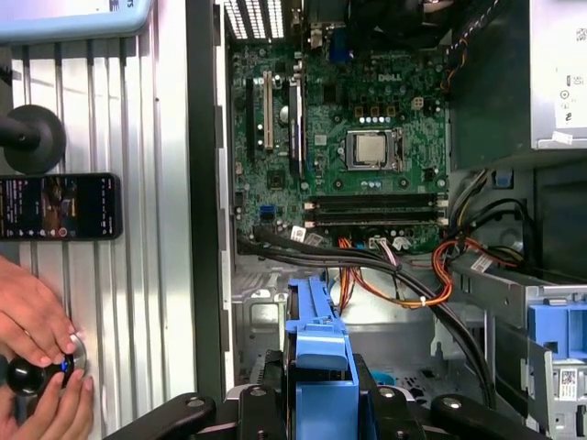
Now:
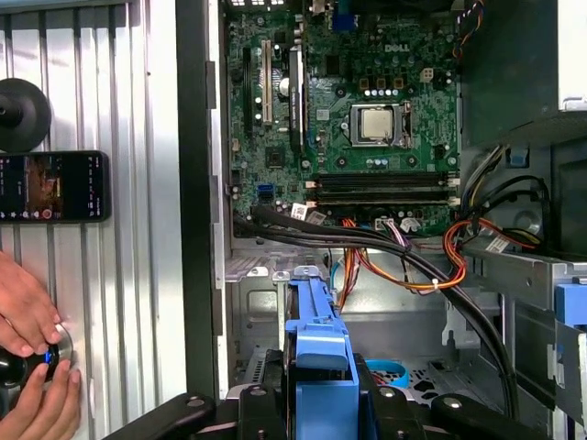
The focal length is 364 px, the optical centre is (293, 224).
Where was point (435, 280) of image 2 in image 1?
[423, 298]
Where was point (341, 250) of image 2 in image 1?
[337, 269]
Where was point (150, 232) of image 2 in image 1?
[159, 248]
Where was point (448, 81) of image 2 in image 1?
[438, 109]
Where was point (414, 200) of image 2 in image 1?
[405, 220]
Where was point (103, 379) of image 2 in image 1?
[114, 386]
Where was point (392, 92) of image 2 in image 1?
[385, 119]
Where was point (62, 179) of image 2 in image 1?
[77, 199]
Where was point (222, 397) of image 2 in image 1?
hidden
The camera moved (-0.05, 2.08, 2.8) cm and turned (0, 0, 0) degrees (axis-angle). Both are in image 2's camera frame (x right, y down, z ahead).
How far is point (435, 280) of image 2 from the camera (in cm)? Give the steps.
In image 1: (423, 298)
Lens distortion: small
Corrected for the turn = (423, 298) rotated by (0, 0, 0) degrees = (423, 298)
Disparity in y = 298 - 280 = 18 px
Pixels from centre = 298 - 224 = 74 px
Depth = (focal length * move down - pixels from centre * move ahead) / disparity = (364 * 2.08 - 74 * 2.8) / 18 = (757.12 - 207.2) / 18 = 549.92 / 18 = 30.6 cm
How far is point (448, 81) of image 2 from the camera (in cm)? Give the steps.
In image 1: (438, 109)
Lens distortion: small
Corrected for the turn = (438, 109) rotated by (0, 0, 0) degrees = (438, 109)
Disparity in y = 109 - 81 = 28 px
Pixels from centre = 109 - 224 = -115 px
Depth = (focal length * move down - pixels from centre * move ahead) / disparity = (364 * 2.08 - (-115) * 2.8) / 28 = (757.12 - (-322)) / 28 = 1079.12 / 28 = 38.5 cm
